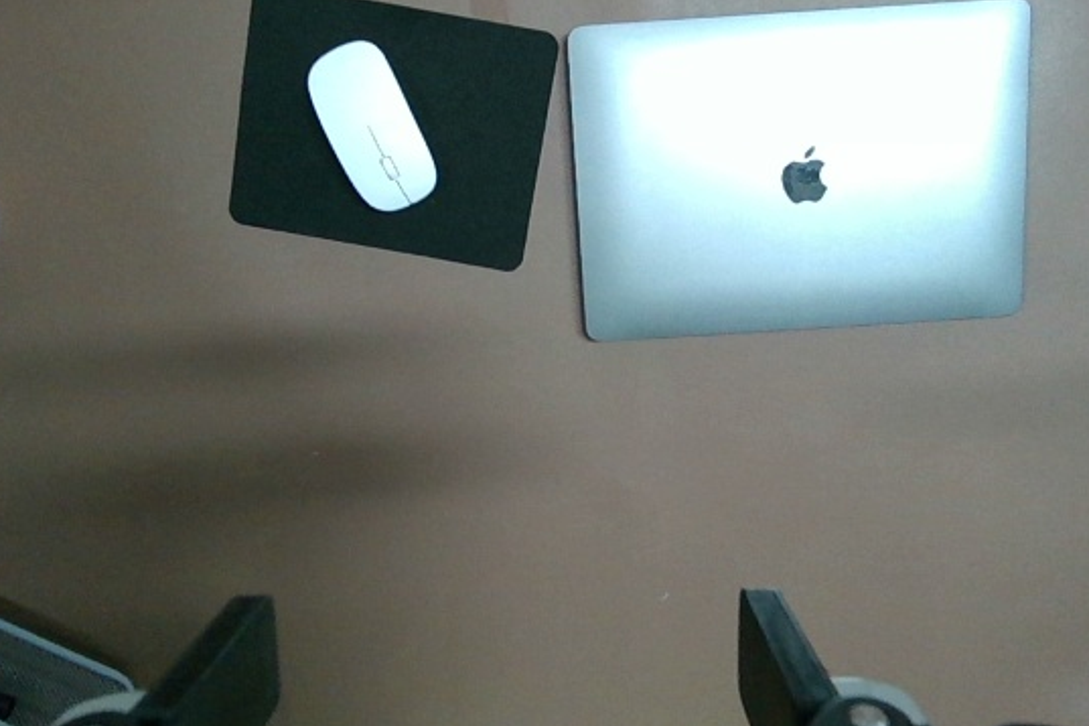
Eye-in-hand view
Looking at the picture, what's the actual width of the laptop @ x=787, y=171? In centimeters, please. 21.2cm
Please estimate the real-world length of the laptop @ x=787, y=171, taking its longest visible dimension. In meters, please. 0.303m
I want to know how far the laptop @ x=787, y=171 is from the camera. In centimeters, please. 52.9cm
